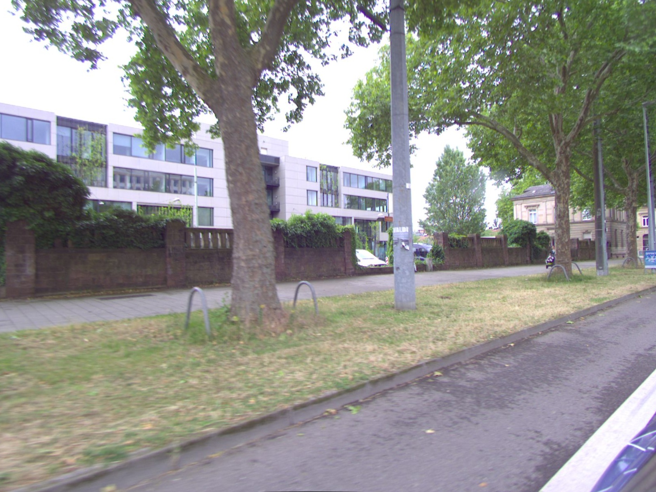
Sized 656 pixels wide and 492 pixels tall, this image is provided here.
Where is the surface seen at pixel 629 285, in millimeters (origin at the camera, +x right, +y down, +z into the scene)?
(9915, 1245, 13786)

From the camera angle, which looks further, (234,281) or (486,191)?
(486,191)

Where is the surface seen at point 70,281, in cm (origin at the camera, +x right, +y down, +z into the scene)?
(-819, 108, 1265)

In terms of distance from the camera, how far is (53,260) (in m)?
12.4

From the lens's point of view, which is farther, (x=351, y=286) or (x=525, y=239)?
(x=525, y=239)

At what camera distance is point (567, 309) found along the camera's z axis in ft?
28.4

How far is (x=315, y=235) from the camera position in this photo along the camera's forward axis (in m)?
19.8

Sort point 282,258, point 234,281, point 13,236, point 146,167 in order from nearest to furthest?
point 234,281 < point 13,236 < point 282,258 < point 146,167

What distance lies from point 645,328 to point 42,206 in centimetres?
1559

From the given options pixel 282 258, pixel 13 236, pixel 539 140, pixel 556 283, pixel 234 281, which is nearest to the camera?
pixel 234 281

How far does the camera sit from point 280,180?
6230 centimetres

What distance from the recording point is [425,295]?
1184 cm

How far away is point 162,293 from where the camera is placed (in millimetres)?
12511

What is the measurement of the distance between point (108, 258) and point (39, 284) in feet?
6.79

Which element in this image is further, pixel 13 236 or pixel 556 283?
pixel 556 283

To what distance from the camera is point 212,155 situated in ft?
175

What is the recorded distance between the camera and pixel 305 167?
64243 mm

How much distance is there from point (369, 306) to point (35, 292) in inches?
397

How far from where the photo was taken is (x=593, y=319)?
326 inches

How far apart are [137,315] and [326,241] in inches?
502

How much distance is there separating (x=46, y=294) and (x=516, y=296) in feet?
44.8

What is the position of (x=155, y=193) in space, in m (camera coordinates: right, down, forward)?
(-20.68, -6.05, 48.03)

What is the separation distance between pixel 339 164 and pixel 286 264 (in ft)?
176
